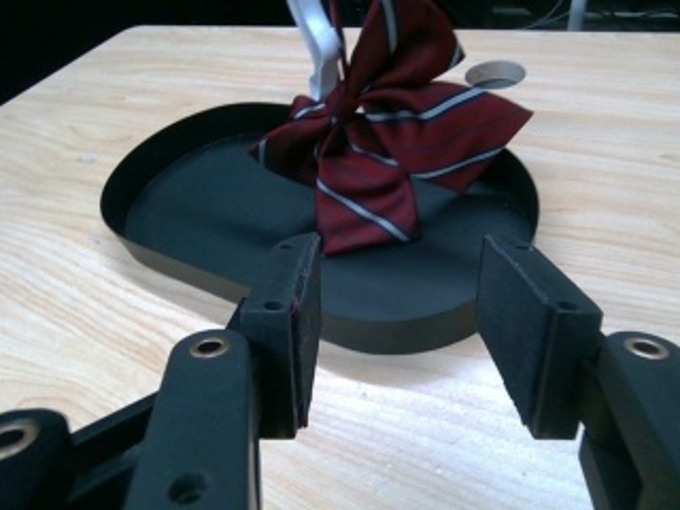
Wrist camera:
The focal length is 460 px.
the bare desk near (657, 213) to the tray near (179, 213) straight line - 30.5 cm
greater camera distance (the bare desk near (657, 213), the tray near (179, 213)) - The tray
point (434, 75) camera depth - 23.1 cm
